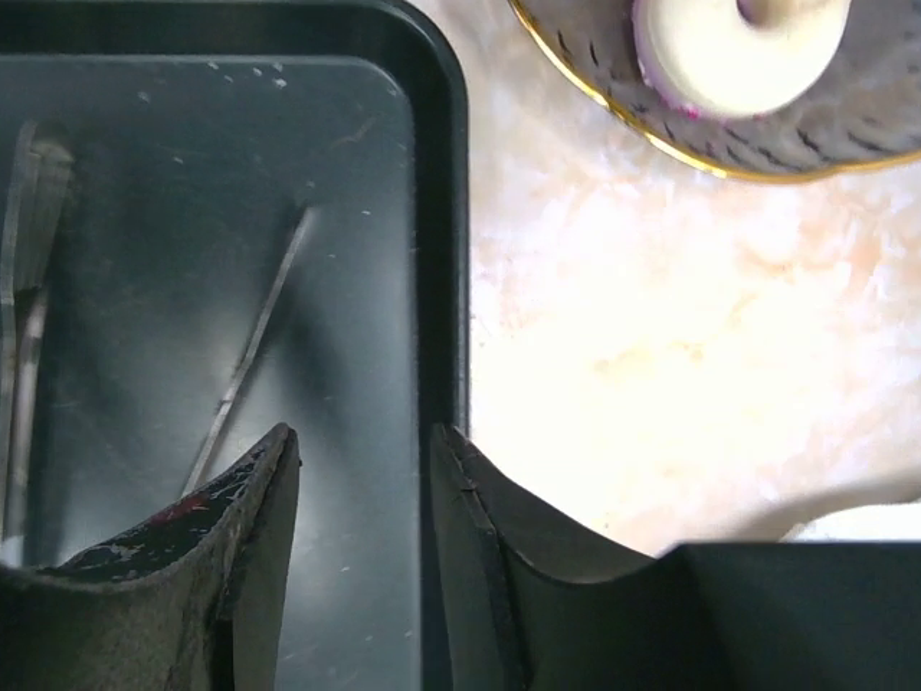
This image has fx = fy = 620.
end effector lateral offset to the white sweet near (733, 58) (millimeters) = 118 to the right
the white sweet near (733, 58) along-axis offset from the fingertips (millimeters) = 122
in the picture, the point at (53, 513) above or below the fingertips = below
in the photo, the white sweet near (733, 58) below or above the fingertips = above
